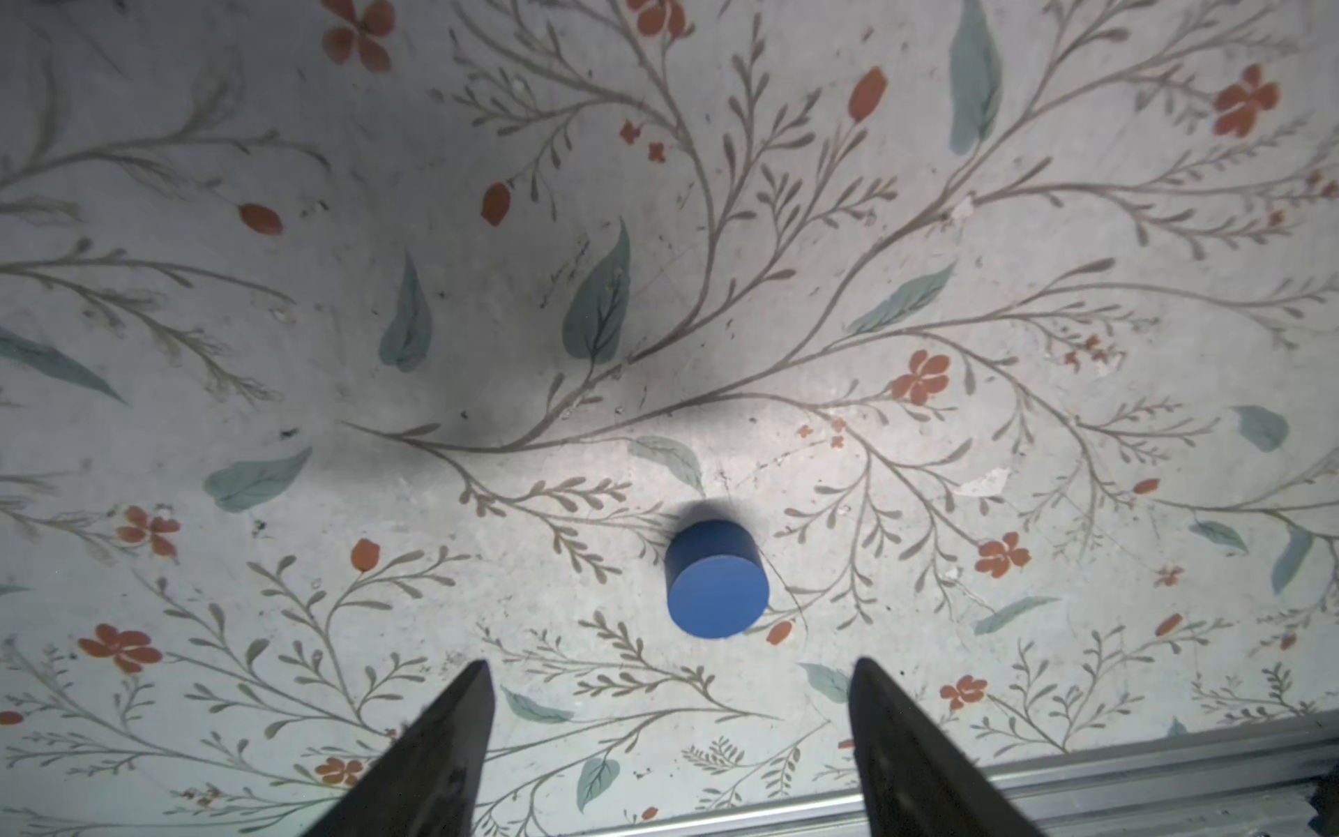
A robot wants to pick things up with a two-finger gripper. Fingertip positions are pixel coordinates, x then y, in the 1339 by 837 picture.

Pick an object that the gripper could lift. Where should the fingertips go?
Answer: [[630, 590], [795, 548]]

